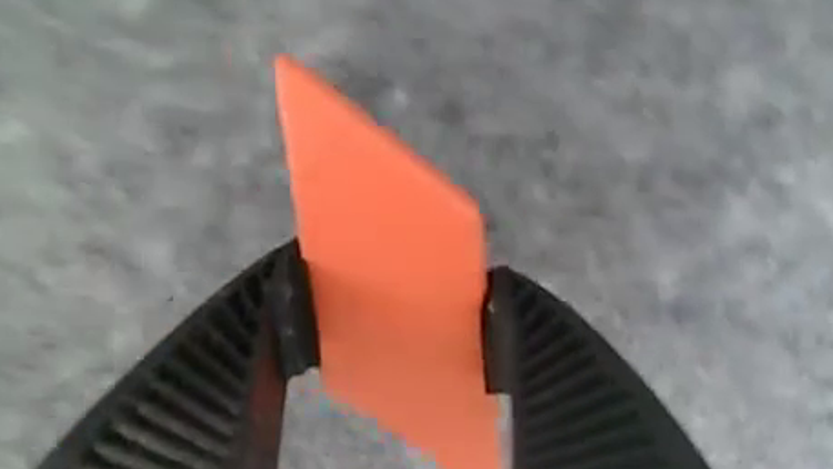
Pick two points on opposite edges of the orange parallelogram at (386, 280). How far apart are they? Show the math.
True span ~ 2.7 cm
Opposite edges: (312, 292), (485, 265)
Span in the image = sqrt((485 - 312)**2 + (292 - 265)**2) = 175 px
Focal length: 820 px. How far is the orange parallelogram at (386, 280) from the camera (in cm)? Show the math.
Depth = focal length * true span / span in the image = 820 * 2.7 / 175 = 12.7 cm
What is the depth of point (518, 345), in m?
0.111
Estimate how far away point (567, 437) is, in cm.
9.2
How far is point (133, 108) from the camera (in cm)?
13.2
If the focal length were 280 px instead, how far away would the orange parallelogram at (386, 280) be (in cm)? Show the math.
Depth = focal length * true span / span in the image = 280 * 2.7 / 175 = 4.3 cm
